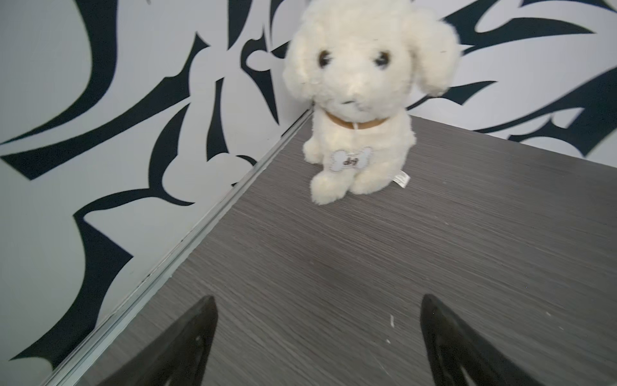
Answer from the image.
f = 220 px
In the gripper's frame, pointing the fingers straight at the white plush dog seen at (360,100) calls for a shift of 46 millimeters to the right and 65 millimeters up.
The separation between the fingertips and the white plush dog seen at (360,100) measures 171 millimeters.
